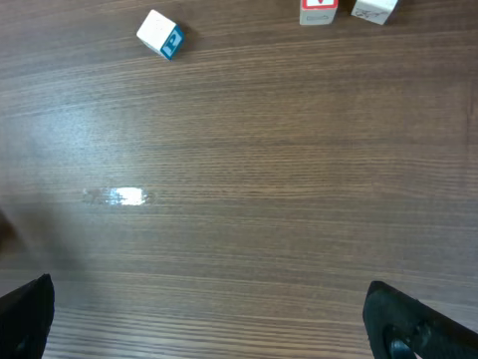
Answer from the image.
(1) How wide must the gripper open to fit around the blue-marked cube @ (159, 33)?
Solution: 4.1 cm
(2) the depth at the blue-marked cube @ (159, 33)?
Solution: 31.2 cm
